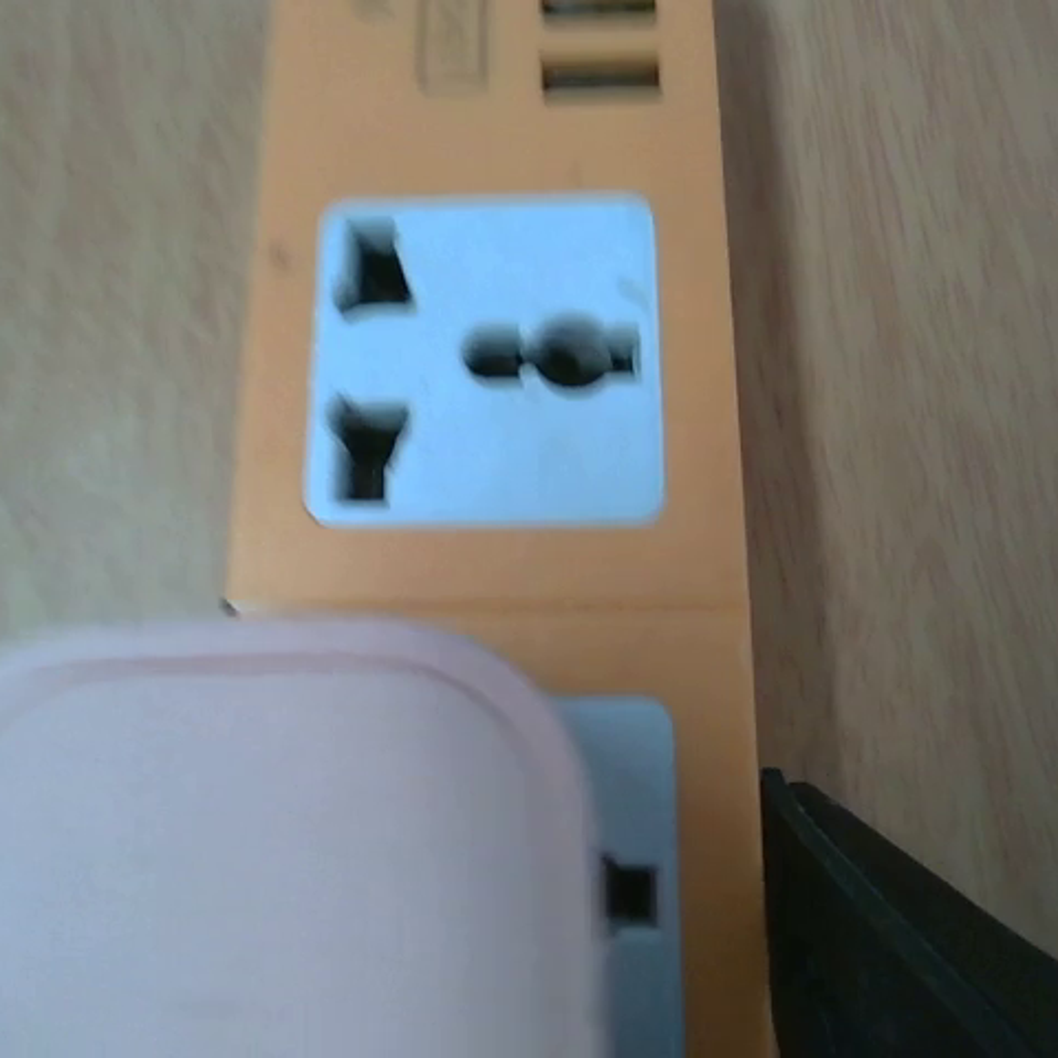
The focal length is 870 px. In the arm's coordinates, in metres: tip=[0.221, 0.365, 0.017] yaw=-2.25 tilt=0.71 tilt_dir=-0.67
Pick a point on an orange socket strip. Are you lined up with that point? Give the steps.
Orange socket strip: at (428, 100)
Going straight down, the gripper lands at: (509, 823)
Gap right in the image: about -0.008 m
Gap up in the image: about 0.074 m
Image right, in the arm's axes = (cos(yaw), sin(yaw)) = (cos(-2.25), sin(-2.25)) = (-0.628, -0.778)
Image up, in the arm's axes = (-sin(yaw), cos(yaw)) = (0.778, -0.628)
Move = gap right * image right + gap up * image up = -0.008 * (-0.628, -0.778) + 0.074 * (0.778, -0.628) = (0.063, -0.040) m
Goal = tip + move = (0.221, 0.365) + (0.063, -0.040) = (0.284, 0.325) m
Distance to move = sqrt(0.063^2 + (-0.040)^2) = 0.075 m
Lined up (within 0.02 m)? 0.075 >= 0.02, so no
